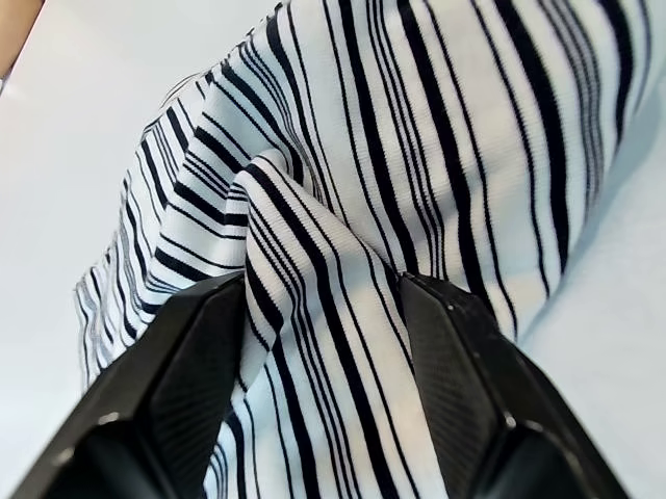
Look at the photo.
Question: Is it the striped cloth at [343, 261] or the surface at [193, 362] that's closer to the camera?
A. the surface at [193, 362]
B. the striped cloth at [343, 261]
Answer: A. the surface at [193, 362]

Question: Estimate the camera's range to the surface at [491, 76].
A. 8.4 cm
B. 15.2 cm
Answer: A. 8.4 cm

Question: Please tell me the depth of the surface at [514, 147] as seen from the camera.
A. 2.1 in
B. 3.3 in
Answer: B. 3.3 in

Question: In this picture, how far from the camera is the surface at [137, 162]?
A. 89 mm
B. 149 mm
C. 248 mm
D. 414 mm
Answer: B. 149 mm

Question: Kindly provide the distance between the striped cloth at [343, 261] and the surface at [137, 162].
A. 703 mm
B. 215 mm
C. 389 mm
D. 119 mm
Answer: D. 119 mm

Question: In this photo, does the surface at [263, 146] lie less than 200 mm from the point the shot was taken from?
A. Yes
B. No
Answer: A. Yes

